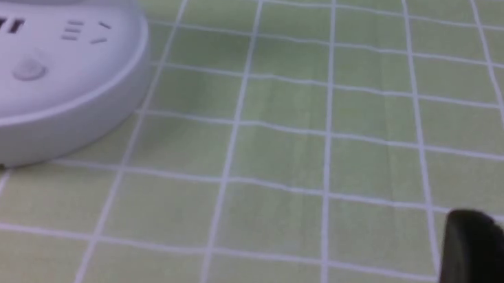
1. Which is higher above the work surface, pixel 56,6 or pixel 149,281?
pixel 56,6
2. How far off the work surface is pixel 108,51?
about 3.0 centimeters
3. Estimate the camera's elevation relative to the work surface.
about 22.6 centimeters
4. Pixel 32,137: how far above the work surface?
about 1.7 centimeters
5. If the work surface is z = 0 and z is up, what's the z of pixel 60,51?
about 3.1 centimeters
